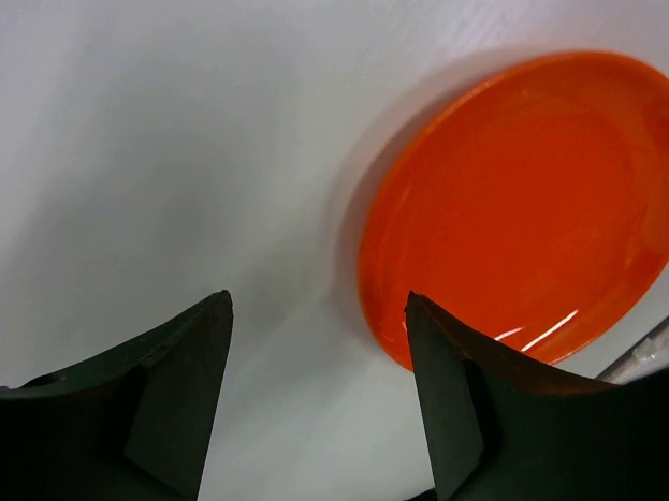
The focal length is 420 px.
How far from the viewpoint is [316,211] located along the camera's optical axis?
0.16 metres

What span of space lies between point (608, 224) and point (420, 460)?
17.0 centimetres

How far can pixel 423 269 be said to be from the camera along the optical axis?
0.599 feet

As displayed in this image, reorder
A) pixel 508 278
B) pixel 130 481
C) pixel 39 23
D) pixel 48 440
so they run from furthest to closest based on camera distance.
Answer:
1. pixel 508 278
2. pixel 39 23
3. pixel 130 481
4. pixel 48 440

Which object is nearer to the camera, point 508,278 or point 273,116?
point 273,116

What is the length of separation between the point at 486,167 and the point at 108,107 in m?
0.14

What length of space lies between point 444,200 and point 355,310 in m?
0.06

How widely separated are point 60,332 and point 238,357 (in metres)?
0.07

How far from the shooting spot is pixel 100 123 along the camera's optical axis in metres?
0.13

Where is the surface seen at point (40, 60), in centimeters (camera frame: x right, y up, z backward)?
(-8.6, 5.6, -12.3)

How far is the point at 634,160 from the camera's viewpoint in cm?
17.6

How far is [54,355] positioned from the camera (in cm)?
16.9

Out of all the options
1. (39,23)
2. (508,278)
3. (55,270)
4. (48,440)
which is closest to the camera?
(48,440)

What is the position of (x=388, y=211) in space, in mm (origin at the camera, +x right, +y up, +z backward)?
(21, 15, -161)

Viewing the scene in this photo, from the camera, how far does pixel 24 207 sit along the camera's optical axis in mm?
140

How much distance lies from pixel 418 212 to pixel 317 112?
56 millimetres

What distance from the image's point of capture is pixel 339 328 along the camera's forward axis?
19.2cm

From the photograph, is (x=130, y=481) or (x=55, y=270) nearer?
(x=130, y=481)

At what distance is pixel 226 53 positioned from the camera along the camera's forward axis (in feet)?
0.43

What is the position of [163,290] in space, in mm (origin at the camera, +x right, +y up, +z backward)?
(-67, -16, -165)

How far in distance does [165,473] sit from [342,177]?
10.9 cm

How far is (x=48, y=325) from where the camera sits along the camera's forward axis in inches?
6.39

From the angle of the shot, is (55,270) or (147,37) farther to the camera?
(55,270)
